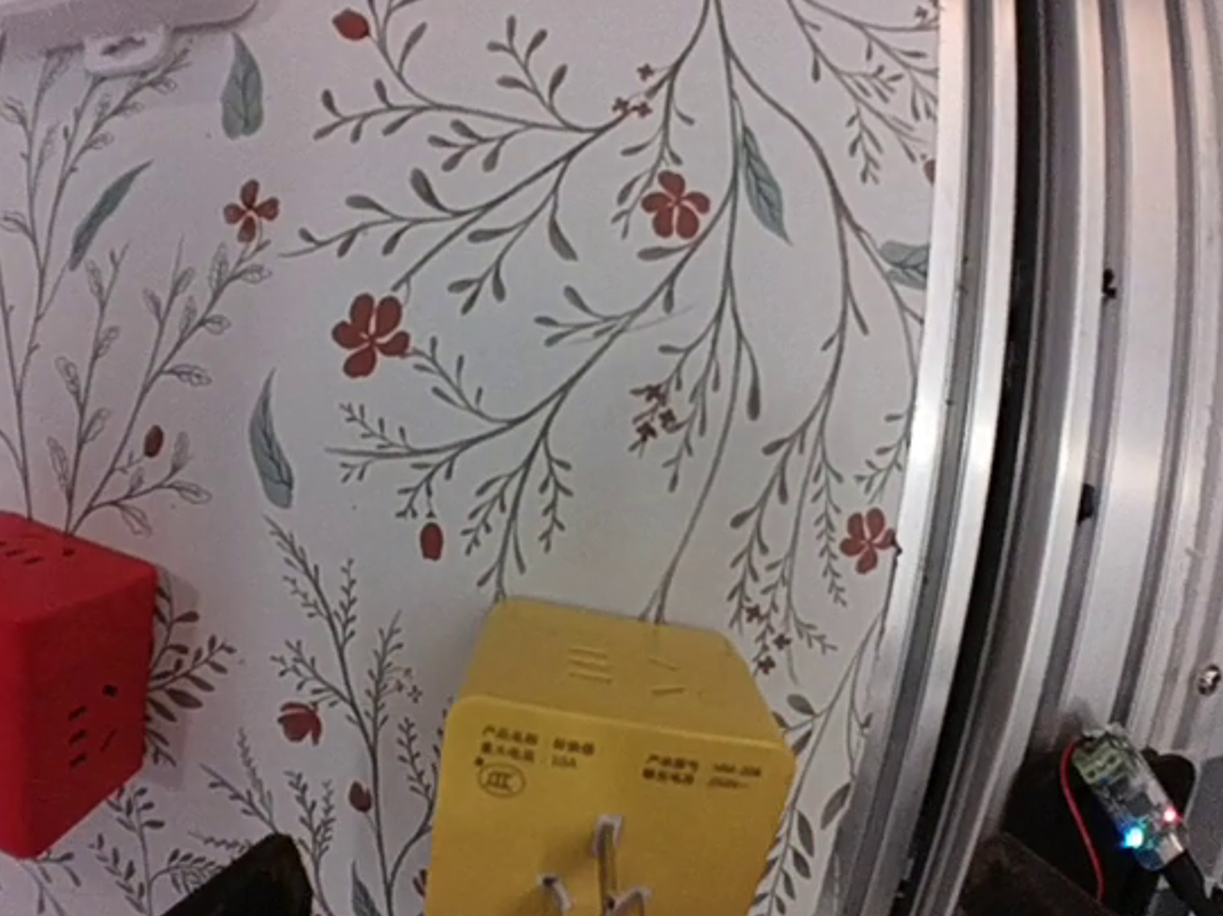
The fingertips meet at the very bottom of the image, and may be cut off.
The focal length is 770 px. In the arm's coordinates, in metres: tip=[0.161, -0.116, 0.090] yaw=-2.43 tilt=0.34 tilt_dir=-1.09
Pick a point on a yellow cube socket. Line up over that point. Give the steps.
Yellow cube socket: at (618, 765)
Spot straight below the gripper: (621, 792)
Error right in the image ≈ 0.000 m
Error up in the image ≈ 0.004 m
Image right, in the arm's axes = (cos(yaw), sin(yaw)) = (cos(-2.43), sin(-2.43)) = (-0.757, -0.653)
Image up, in the arm's axes = (-sin(yaw), cos(yaw)) = (0.653, -0.757)
Move = error right × image right + error up × image up = 0.000 × (-0.757, -0.653) + 0.004 × (0.653, -0.757) = (0.003, -0.003) m
New position = tip + move = (0.161, -0.116) + (0.003, -0.003) = (0.164, -0.119) m
Length of the move = √(0.003² + (-0.003)²) = 0.004 m
Lined up already (within 0.02 m)? 0.004 < 0.02, so yes
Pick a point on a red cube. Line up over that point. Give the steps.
Red cube: at (35, 618)
Spot straight below the gripper: (621, 792)
Error right in the image ≈ -0.115 m
Error up in the image ≈ 0.024 m
Image right, in the arm's axes = (cos(yaw), sin(yaw)) = (cos(-2.43), sin(-2.43)) = (-0.757, -0.653)
Image up, in the arm's axes = (-sin(yaw), cos(yaw)) = (0.653, -0.757)
Move = error right × image right + error up × image up = -0.115 × (-0.757, -0.653) + 0.024 × (0.653, -0.757) = (0.103, 0.057) m
New position = tip + move = (0.161, -0.116) + (0.103, 0.057) = (0.264, -0.059) m
Length of the move = √(0.103² + 0.057²) = 0.118 m
Lined up already (within 0.02 m)? 0.118 ≥ 0.02, so no
